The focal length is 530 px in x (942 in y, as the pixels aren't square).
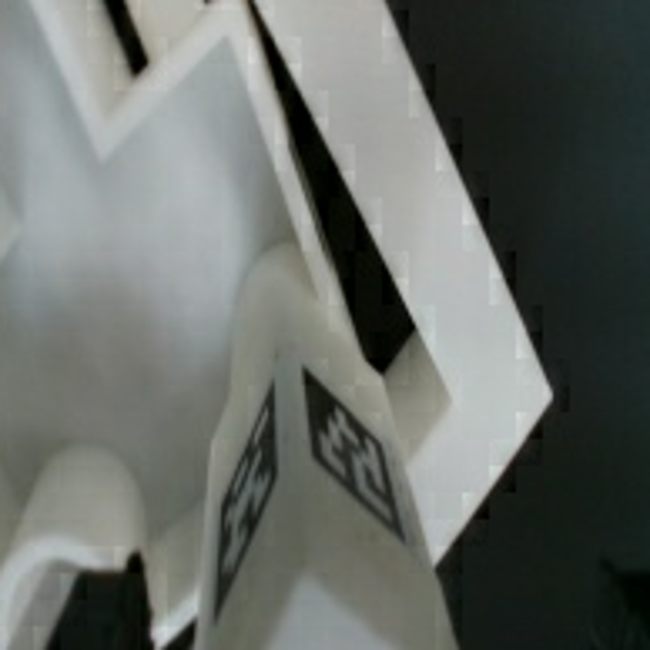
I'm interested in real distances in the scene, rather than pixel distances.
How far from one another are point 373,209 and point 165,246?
0.060 m

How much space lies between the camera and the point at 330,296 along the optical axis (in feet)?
0.415

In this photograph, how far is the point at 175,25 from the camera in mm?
120

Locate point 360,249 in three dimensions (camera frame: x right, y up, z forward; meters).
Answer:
(0.010, 0.012, 0.155)

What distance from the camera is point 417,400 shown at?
0.485 feet

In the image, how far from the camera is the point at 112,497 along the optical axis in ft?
0.488

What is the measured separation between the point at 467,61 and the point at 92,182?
10.3 cm

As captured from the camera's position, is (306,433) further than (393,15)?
No

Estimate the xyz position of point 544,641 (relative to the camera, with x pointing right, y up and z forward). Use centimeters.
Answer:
(8.3, -6.7, 19.9)

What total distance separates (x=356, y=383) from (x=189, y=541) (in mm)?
68

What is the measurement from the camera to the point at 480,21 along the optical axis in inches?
5.70

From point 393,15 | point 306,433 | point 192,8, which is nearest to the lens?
point 306,433

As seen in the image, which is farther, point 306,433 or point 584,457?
point 584,457

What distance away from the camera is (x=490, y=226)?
0.159 meters

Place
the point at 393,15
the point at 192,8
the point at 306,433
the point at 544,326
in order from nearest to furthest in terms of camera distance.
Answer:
the point at 306,433, the point at 192,8, the point at 393,15, the point at 544,326

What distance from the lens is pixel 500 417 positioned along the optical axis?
0.456ft

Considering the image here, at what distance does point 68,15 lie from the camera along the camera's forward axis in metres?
0.115

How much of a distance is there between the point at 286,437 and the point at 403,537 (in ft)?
0.075

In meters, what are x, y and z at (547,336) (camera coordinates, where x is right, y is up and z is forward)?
(0.072, -0.002, 0.169)

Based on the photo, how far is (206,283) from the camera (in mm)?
149

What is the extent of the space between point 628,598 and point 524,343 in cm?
6.1

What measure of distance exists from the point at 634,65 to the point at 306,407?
12.2cm
